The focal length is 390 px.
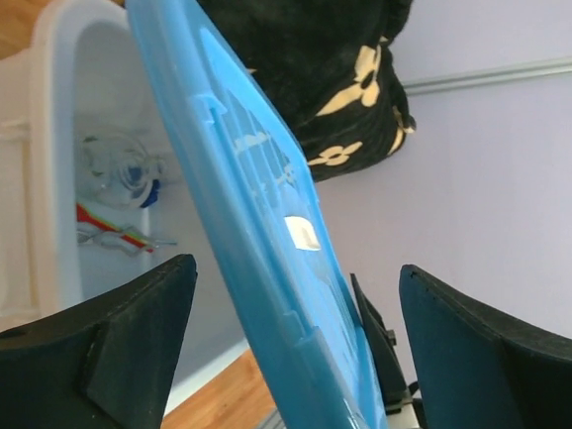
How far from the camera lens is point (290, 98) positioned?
53.0 cm

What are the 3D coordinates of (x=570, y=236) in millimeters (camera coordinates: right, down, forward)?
(611, 47, 803)

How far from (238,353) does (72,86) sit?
228 mm

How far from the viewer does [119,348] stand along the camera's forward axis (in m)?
0.087

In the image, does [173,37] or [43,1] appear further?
[43,1]

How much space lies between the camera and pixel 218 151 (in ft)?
0.418

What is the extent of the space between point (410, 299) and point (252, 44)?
1.351 feet

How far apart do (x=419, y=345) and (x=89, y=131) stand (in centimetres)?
35.3

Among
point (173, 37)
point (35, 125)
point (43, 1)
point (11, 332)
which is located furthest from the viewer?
point (43, 1)

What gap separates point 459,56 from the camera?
84.1 centimetres

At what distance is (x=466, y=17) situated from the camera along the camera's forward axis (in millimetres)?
761

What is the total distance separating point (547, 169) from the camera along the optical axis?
82.8 centimetres

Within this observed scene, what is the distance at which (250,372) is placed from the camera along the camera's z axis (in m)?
0.754

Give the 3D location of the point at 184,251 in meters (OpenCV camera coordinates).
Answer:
(-0.130, 0.047, 0.498)

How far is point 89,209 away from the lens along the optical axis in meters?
0.399

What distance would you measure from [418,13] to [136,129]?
2.095 ft

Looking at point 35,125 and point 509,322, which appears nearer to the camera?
point 509,322

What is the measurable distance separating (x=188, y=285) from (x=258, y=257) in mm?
33

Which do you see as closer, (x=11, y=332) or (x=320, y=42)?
(x=11, y=332)

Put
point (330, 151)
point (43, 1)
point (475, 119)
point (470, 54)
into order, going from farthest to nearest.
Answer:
point (475, 119)
point (470, 54)
point (330, 151)
point (43, 1)

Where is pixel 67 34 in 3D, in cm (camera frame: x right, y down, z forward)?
(-10.0, -8.2, 17.8)

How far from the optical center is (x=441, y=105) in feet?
3.006

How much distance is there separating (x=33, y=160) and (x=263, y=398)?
75.8 centimetres
